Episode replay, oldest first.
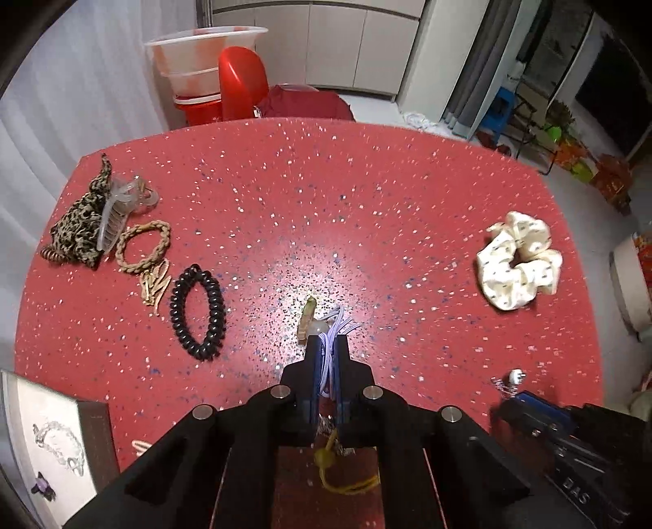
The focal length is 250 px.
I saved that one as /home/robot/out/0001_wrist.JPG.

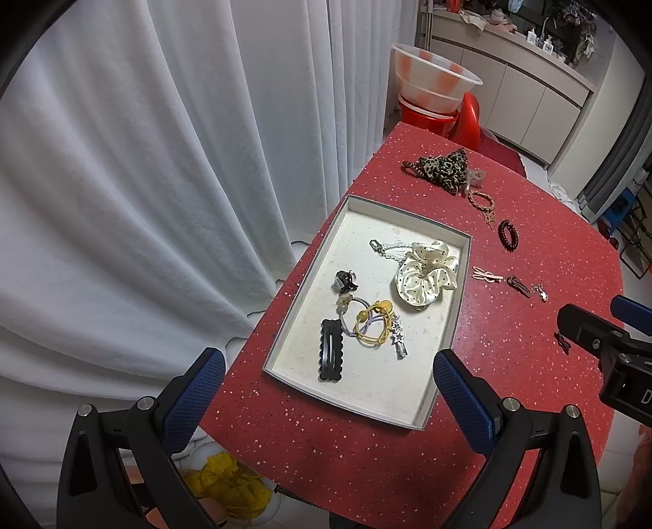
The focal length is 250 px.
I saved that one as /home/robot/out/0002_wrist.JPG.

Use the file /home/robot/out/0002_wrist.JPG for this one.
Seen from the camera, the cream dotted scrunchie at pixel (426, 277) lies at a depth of 32.6 centimeters.
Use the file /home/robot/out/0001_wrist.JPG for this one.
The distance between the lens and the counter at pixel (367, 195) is 17.0 centimeters.
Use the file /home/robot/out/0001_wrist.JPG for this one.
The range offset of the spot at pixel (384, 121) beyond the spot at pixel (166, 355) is 103.8 centimeters.
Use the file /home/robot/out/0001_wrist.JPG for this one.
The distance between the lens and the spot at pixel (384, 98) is 126.5 centimeters.
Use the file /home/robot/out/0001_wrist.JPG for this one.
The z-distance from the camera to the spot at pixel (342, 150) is 18.9 centimeters.
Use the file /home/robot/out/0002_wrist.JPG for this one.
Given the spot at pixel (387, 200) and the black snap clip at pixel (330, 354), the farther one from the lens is the spot at pixel (387, 200).
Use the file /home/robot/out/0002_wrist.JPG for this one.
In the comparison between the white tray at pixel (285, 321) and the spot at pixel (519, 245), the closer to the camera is the white tray at pixel (285, 321).
